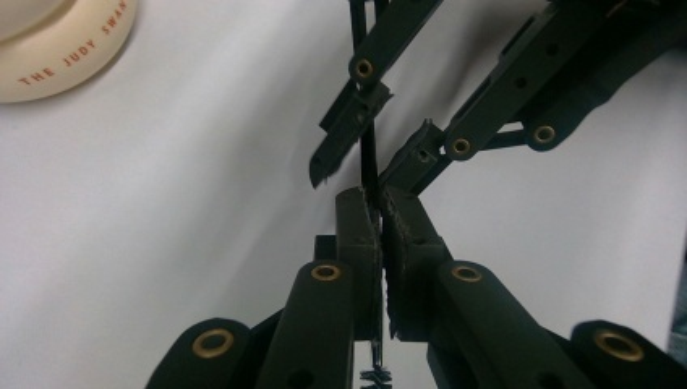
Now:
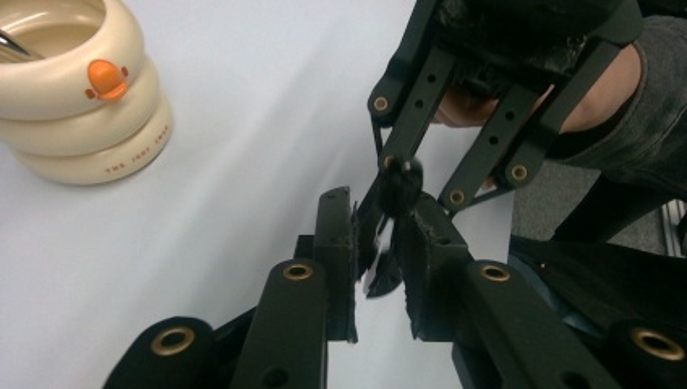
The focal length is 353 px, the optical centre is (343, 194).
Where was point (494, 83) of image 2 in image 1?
moved
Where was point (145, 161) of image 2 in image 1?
[91, 65]
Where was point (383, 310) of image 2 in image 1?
hidden
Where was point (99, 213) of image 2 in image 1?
[33, 149]
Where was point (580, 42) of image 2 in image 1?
moved
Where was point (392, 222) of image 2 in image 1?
moved
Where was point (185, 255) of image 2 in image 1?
[163, 221]
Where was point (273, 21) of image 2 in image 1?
out of view
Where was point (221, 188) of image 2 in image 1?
[217, 112]
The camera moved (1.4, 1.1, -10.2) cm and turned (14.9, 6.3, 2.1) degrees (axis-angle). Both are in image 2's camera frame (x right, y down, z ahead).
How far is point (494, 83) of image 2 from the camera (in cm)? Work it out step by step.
In image 1: it moved, so can't triangulate
Depth ~ 13.8 cm
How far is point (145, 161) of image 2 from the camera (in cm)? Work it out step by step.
In image 1: (91, 65)
Lens distortion: small
Without the rotation = (91, 65) rotated by (-14.9, -6.3, -2.1) degrees = (41, 165)
Parallax in x = 41 - 145 = -104 px
Pixels from centre = 41 - 343 = -302 px
Depth = (focal length * move right - pixels from centre * move ahead) / parallax = (353 * 1.4 - (-302) * (-10.2)) / (-104) = (494.2 - 3080.4) / (-104) = -2586.2 / (-104) = 24.9 cm
